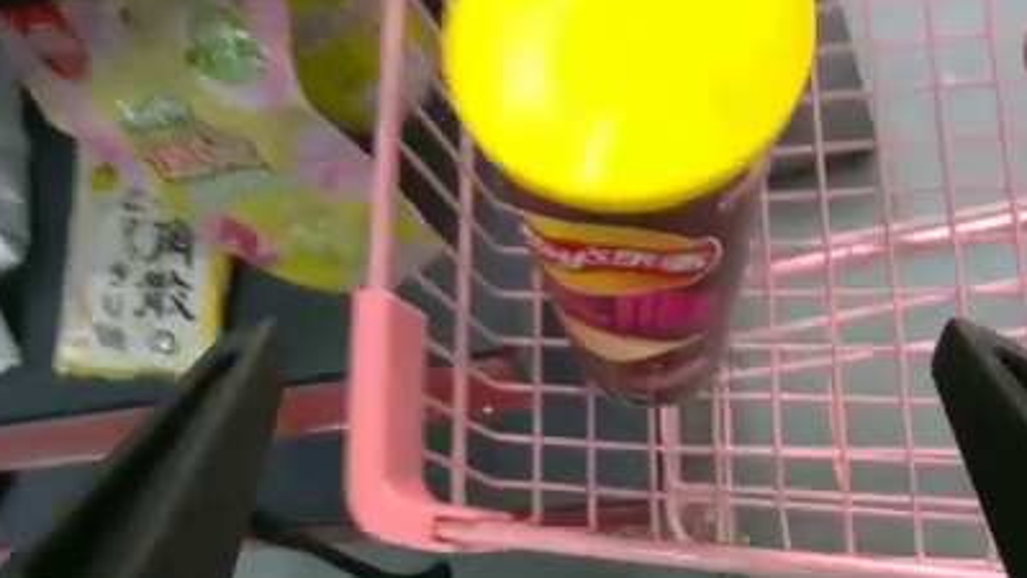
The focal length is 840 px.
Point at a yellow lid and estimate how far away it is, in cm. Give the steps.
Location: (632, 19)
Edges: (445, 62), (810, 62)
Size in the image = 810 − 445 = 365 px
True size ≈ 6.7 cm
Distance = focal length × true size / size in the image = 840 × 6.7 / 365 = 15.4 cm
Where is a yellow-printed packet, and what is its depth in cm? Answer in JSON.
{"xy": [160, 68], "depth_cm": 38.2}
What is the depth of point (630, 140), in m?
0.15
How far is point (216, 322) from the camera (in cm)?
54.9
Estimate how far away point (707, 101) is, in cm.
14.9
